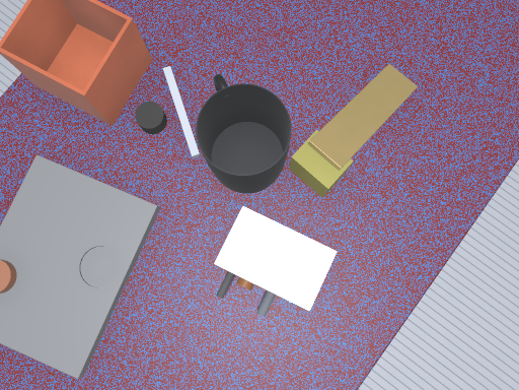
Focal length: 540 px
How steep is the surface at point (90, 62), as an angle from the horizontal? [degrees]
0 deg
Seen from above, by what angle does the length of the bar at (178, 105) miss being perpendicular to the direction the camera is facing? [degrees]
71 deg
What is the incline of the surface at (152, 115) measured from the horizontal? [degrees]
0 deg
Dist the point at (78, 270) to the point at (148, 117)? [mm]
190 millimeters
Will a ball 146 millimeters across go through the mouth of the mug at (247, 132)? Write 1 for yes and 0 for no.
0
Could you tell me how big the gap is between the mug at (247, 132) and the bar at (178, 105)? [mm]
12 millimeters
